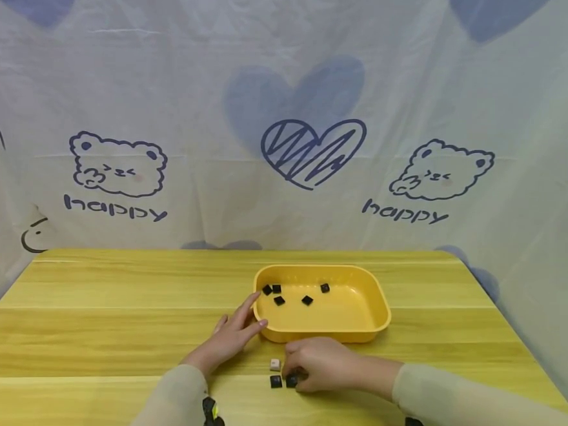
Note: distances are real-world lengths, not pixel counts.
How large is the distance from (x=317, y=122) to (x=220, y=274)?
0.42 meters

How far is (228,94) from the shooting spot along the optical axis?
49.5 cm

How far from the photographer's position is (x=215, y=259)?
0.76m

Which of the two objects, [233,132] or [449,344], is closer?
[233,132]

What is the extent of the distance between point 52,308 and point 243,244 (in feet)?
1.35

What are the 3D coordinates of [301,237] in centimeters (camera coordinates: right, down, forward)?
(4.1, 6.6, 78.6)

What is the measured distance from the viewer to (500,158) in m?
0.65

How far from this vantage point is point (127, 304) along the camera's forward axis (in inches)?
25.00

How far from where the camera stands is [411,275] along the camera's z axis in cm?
74.2

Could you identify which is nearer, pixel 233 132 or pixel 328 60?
pixel 328 60

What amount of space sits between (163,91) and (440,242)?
2.338 feet

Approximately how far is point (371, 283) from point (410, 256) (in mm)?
198

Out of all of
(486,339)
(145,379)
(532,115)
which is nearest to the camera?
(145,379)

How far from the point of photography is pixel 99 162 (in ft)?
1.92

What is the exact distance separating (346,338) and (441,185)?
1.291ft

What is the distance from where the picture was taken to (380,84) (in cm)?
52.1

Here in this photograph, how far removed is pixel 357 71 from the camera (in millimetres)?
500

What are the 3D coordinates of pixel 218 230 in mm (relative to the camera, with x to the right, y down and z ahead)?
(-151, 44, 739)

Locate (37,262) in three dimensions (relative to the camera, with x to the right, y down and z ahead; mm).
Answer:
(-563, 125, 707)

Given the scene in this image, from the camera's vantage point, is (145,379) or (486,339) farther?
(486,339)

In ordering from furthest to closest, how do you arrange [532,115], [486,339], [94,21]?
[486,339] > [532,115] > [94,21]

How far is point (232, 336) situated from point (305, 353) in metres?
0.12

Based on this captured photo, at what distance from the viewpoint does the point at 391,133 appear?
59.3 centimetres
